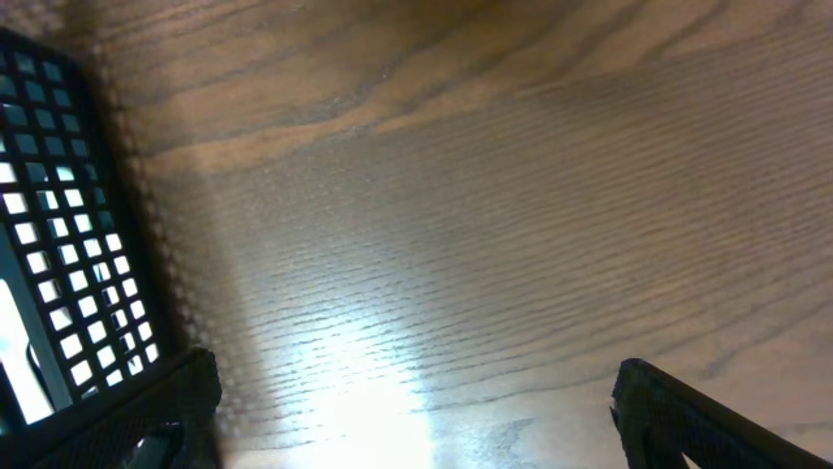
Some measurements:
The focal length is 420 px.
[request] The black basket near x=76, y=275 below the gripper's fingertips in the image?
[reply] No.
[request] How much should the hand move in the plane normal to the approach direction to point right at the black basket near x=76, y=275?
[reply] 5.9 inches left, 0.9 inches down.
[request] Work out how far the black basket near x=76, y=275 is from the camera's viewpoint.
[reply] 7.3 inches.
